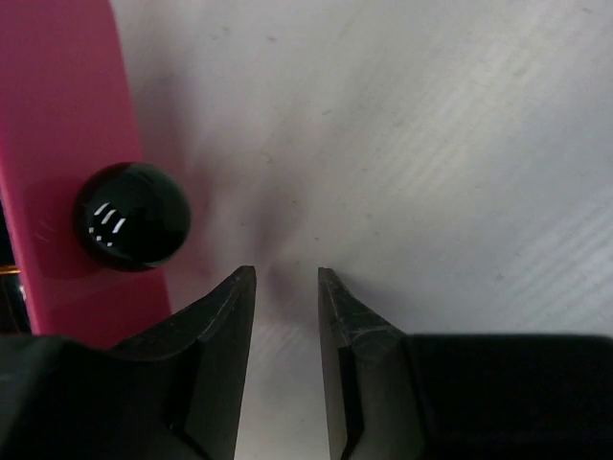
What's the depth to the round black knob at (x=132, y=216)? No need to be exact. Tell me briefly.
About 11 cm from the camera.
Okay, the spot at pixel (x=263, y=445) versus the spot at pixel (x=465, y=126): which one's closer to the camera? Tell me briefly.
Going with the spot at pixel (x=465, y=126).
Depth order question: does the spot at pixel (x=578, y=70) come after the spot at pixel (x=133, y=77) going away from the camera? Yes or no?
no
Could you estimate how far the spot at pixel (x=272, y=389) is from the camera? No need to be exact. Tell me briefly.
Looks like 18 cm.
